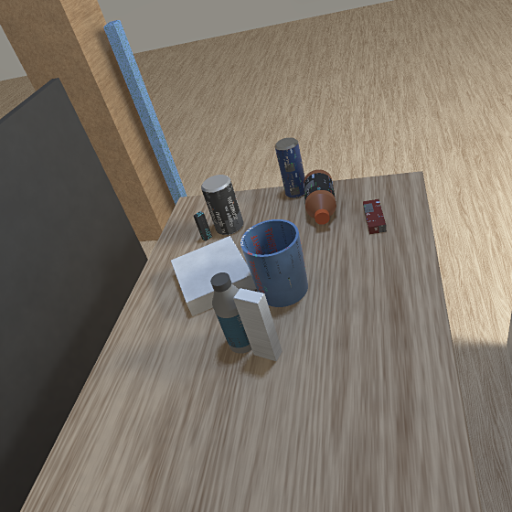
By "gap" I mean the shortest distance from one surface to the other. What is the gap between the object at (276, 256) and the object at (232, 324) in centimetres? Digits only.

5.9

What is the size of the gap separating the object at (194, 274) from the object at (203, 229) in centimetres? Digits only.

6.9

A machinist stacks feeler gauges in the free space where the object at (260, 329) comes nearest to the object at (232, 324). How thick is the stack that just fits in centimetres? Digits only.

0.6

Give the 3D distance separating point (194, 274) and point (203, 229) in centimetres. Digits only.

15.8

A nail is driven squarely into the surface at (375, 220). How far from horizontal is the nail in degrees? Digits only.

89

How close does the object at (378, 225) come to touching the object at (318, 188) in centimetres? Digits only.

5.7

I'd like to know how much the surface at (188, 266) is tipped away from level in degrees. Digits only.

0

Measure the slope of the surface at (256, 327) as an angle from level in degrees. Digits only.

90

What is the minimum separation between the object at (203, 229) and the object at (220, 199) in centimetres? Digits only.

1.4

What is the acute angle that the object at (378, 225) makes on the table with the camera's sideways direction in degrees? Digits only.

87

